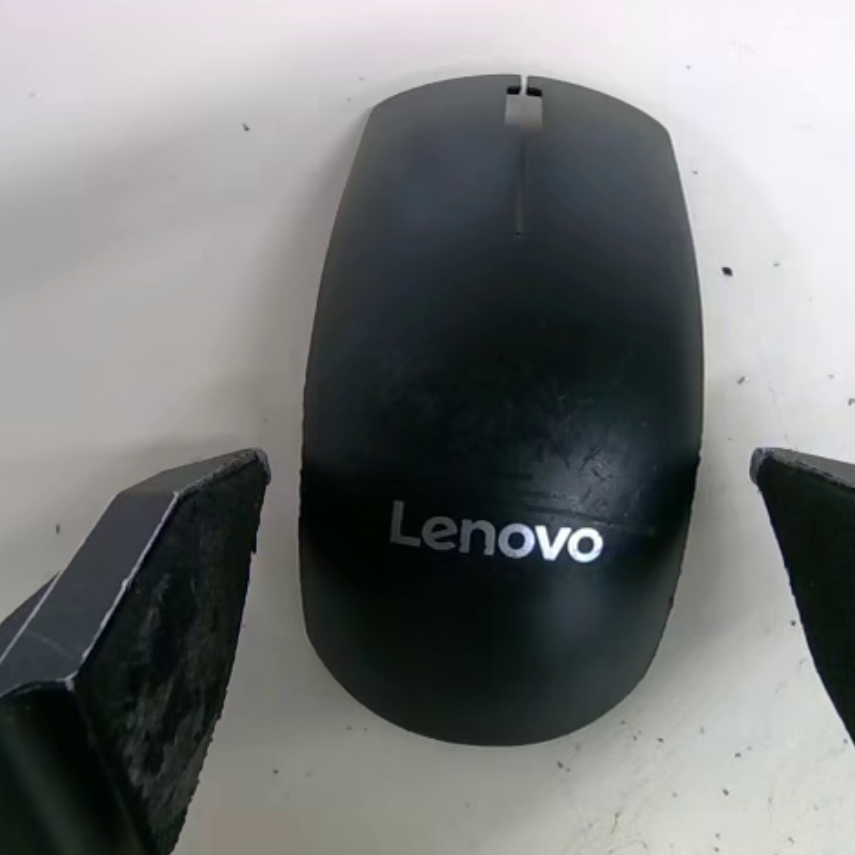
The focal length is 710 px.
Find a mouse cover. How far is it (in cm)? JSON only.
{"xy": [508, 415], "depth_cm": 9.1}
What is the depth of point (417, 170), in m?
0.11
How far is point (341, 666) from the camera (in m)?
0.10
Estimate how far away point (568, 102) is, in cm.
12.1
